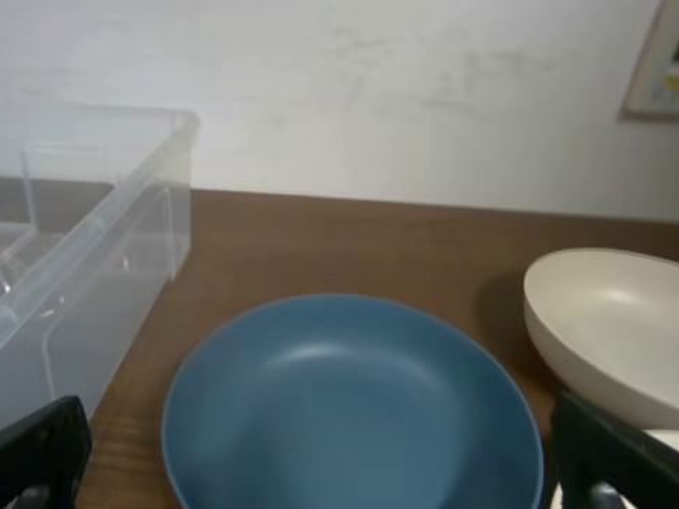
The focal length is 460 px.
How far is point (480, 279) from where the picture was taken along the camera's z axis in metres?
0.47

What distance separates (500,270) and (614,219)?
0.26 m

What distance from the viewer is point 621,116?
0.58 meters

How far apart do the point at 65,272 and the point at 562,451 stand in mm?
205

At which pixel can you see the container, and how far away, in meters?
[72, 255], 0.210 meters

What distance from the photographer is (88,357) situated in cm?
26.3

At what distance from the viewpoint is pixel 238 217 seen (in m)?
0.55

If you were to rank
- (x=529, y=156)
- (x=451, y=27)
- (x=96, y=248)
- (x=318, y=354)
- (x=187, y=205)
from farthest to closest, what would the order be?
(x=529, y=156) → (x=451, y=27) → (x=187, y=205) → (x=318, y=354) → (x=96, y=248)

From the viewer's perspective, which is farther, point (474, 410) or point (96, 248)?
point (474, 410)

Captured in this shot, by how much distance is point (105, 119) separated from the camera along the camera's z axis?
15.77 inches

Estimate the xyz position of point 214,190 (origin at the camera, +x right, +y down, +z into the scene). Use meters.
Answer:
(-0.174, -0.089, 0.624)

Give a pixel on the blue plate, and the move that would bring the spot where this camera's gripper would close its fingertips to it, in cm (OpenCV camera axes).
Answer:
(347,403), offset (1.2, 6.8, 22.1)

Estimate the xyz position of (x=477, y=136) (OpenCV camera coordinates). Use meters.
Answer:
(0.174, -0.151, 0.596)

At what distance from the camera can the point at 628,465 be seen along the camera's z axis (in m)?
0.07

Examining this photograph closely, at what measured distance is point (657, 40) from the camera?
531 mm

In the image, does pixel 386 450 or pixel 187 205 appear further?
pixel 187 205

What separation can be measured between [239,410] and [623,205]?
1.935 feet

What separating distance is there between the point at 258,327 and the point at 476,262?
276mm

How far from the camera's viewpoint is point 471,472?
0.882 feet
